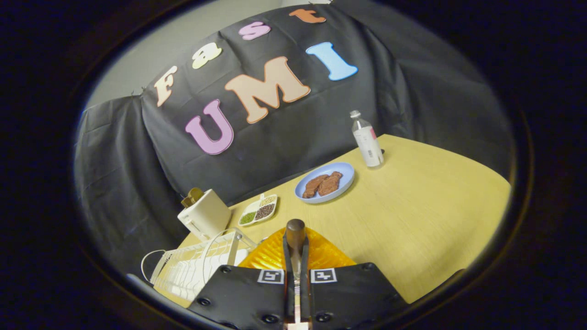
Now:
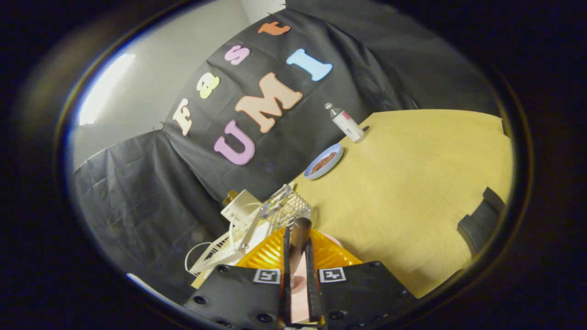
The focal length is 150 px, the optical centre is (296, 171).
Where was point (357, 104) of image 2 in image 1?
[372, 120]
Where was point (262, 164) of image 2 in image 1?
[236, 159]
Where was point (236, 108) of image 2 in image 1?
[227, 86]
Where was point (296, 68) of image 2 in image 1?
[314, 60]
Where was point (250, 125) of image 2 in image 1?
[236, 110]
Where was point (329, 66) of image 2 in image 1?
[354, 69]
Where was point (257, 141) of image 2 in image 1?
[239, 131]
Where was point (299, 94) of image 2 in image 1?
[307, 89]
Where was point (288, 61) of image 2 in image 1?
[308, 50]
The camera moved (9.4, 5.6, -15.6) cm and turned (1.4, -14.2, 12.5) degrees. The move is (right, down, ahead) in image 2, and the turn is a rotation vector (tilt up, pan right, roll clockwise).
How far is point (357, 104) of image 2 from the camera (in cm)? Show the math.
In image 1: (372, 120)
Lens distortion: too large to triangulate
Estimated depth ≈ 68.3 cm
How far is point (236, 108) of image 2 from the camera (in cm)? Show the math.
In image 1: (227, 86)
Lens distortion: too large to triangulate
Estimated depth ≈ 87.6 cm
